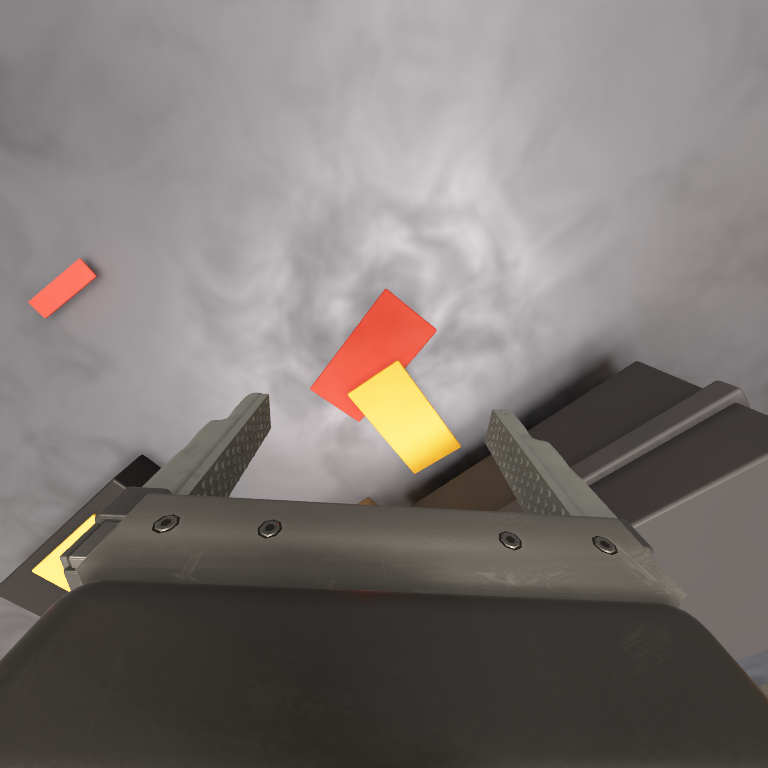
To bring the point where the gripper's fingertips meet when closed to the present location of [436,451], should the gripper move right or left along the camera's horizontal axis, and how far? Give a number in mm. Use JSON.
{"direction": "right", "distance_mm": 48}

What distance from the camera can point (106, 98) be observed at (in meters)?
0.19

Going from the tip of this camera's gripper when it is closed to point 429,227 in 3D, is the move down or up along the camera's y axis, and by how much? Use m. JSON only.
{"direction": "up", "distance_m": 0.124}

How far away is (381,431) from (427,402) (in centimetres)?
4.6

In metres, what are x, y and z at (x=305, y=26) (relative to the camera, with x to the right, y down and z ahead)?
(-0.044, -0.198, 0.177)

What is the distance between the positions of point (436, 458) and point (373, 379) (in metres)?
0.10

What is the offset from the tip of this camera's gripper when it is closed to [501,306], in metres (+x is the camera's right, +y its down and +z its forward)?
(0.089, -0.075, 0.074)

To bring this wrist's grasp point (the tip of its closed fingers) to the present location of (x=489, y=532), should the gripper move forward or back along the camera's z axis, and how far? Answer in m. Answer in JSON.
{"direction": "back", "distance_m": 0.094}

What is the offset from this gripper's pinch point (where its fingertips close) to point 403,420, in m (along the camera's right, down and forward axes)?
(0.018, 0.013, 0.104)

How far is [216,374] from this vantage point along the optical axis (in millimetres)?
254

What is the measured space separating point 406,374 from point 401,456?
0.255ft

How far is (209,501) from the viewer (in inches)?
2.80

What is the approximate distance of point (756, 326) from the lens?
245mm

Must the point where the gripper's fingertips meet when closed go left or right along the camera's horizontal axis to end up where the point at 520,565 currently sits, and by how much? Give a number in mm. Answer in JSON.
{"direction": "right", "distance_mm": 28}

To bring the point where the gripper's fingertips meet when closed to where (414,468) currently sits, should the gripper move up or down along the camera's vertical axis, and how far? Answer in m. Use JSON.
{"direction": "down", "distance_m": 0.058}

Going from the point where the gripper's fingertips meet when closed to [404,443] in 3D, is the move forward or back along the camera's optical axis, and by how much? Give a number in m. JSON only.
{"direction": "forward", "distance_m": 0.113}

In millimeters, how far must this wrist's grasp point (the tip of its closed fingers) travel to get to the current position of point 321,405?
115

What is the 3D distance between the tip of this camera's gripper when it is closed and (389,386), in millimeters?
92

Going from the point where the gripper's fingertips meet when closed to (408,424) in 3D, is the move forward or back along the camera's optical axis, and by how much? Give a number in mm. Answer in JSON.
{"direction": "forward", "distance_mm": 106}

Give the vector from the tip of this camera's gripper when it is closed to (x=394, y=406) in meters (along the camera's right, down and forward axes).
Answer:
(0.010, 0.001, 0.098)
